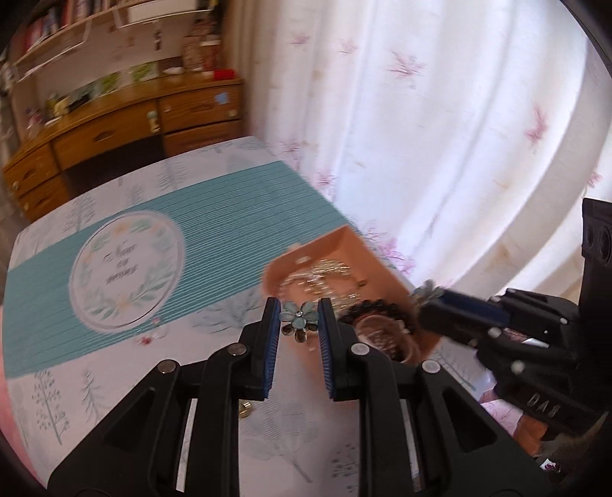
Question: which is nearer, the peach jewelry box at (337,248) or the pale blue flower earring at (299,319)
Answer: The pale blue flower earring, I think.

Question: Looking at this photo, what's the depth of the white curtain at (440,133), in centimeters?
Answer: Estimated at 30.0 cm.

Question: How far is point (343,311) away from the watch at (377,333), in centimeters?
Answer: Approximately 4.6 cm.

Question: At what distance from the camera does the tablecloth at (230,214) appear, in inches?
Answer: Maybe 13.5 in.

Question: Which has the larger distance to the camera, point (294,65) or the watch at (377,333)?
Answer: Point (294,65), by depth.

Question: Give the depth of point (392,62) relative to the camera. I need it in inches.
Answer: 10.7 in.

